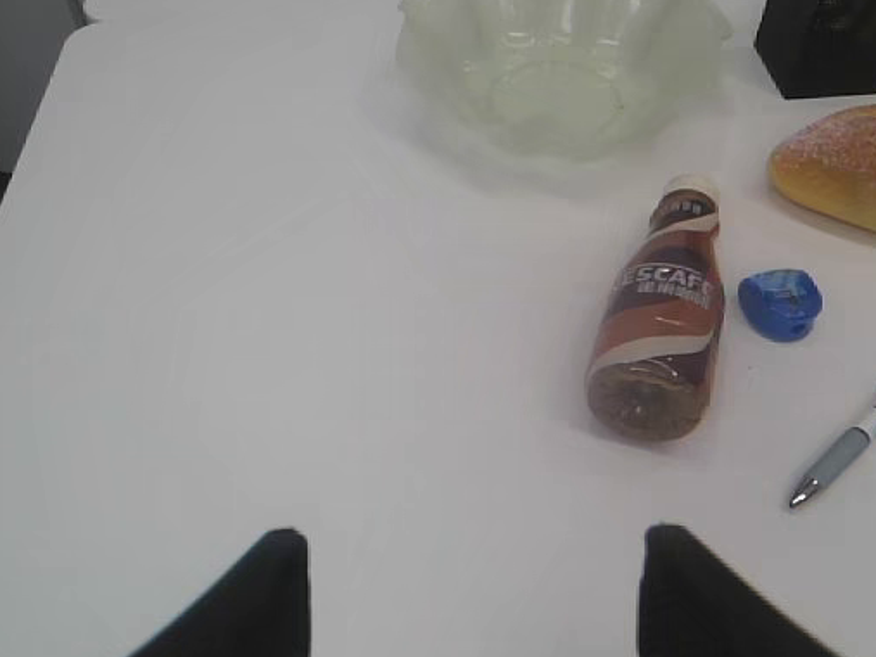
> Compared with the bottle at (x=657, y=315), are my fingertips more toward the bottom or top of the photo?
bottom
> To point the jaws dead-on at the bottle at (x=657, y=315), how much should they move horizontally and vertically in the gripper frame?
3.4 inches right, then 1.9 inches down
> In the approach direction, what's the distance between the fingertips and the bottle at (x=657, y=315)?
10.8 inches
